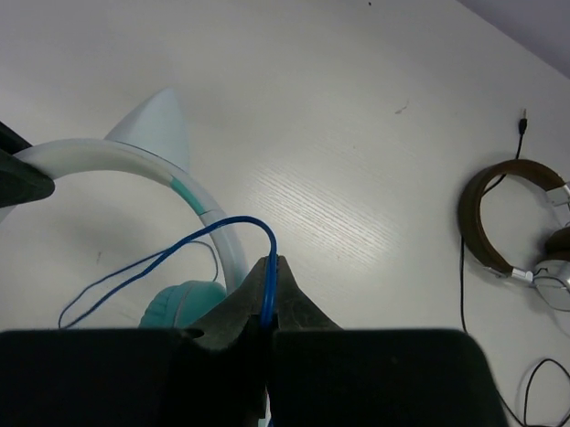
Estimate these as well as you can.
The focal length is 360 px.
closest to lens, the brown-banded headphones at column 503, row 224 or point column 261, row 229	point column 261, row 229
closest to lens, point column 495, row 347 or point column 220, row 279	point column 220, row 279
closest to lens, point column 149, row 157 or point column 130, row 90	point column 149, row 157
